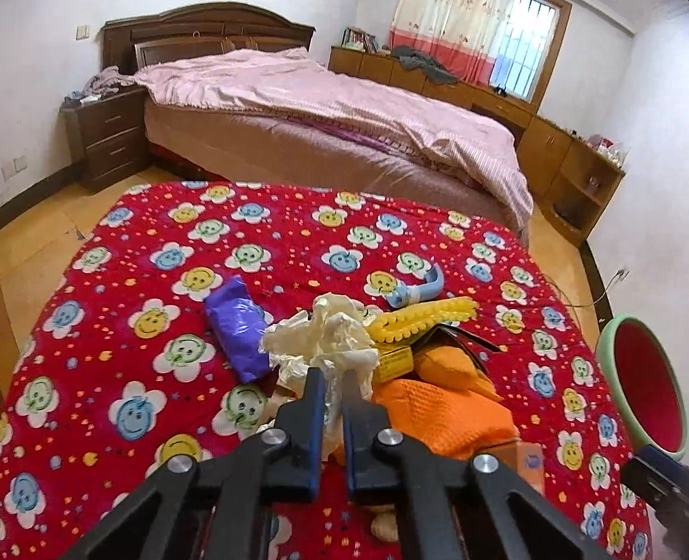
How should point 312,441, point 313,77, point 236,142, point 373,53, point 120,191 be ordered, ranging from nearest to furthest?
1. point 312,441
2. point 236,142
3. point 120,191
4. point 313,77
5. point 373,53

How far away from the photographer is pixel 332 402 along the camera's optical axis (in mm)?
117

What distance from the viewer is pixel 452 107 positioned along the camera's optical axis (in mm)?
1975

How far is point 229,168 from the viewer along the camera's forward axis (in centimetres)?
117.9

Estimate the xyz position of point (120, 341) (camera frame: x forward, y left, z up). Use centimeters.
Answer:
(17.4, 16.0, -4.2)

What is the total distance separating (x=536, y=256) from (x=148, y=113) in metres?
2.423

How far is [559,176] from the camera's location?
2.156 metres

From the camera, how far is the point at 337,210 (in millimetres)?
351

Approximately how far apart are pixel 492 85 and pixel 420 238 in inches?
135.79

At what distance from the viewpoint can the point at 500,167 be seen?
79.5cm

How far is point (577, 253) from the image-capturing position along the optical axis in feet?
6.419

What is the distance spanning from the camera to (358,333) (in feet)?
0.441

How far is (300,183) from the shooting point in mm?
1048

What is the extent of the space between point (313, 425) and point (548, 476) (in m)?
0.212

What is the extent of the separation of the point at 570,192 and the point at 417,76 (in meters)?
1.888

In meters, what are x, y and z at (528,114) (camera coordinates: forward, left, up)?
(2.297, -1.811, 1.660)

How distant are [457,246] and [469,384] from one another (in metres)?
0.230

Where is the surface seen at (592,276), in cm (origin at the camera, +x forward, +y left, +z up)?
(162.8, -173.5, 5.5)

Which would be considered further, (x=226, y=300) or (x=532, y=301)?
(x=532, y=301)

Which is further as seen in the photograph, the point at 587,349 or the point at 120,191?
the point at 120,191

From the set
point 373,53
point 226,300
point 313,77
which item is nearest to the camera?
point 226,300

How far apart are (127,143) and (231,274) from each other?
65.61 inches

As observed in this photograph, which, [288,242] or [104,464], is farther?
[288,242]
